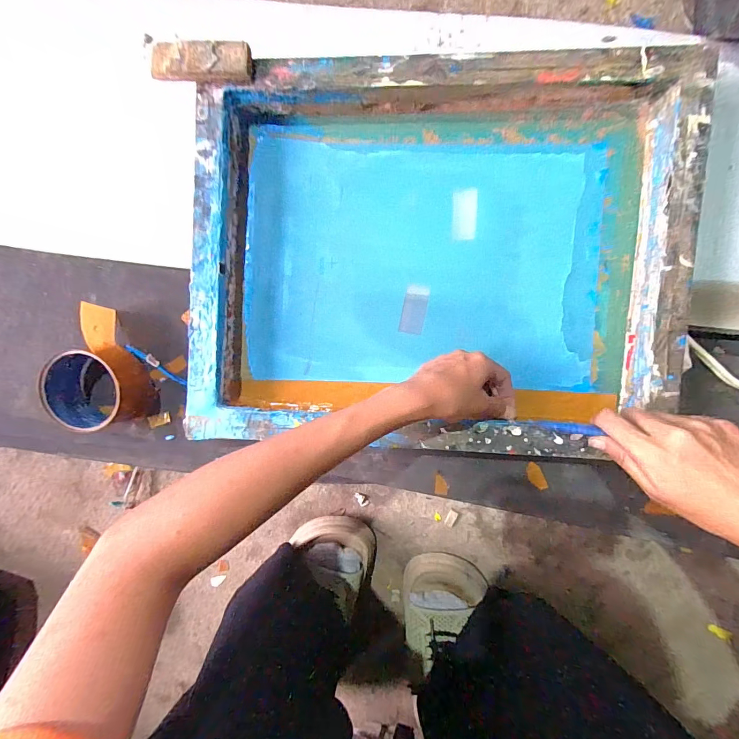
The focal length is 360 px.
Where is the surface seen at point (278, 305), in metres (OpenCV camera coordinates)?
(-0.097, -0.068, 0.385)

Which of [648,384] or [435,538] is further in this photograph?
[435,538]

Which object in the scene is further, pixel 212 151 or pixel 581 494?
pixel 581 494

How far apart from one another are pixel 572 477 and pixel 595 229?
25.1cm

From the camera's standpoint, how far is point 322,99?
345mm

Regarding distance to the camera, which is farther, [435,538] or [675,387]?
[435,538]

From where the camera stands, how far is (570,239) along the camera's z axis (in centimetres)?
35.9

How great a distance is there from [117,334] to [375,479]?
0.325 metres

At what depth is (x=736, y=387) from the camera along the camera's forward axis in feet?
1.160

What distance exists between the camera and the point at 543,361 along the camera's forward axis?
37.0 cm

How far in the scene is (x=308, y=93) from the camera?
34.1 cm

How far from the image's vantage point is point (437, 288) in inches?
14.73

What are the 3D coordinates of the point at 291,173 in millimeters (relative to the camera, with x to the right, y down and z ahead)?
(-81, -204, 377)

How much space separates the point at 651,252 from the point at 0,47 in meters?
0.893

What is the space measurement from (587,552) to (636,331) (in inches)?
11.13

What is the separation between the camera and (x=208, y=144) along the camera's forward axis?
345 mm

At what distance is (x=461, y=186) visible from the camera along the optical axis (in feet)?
1.199

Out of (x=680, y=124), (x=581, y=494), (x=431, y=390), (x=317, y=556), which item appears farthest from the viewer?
(x=317, y=556)

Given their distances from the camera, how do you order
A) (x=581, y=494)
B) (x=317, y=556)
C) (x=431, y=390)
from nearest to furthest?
(x=431, y=390)
(x=581, y=494)
(x=317, y=556)

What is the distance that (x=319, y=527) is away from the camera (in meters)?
0.448

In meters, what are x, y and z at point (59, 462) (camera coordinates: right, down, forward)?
(-0.420, 0.127, 0.493)

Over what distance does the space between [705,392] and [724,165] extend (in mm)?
222

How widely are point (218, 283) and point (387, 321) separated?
0.171 metres
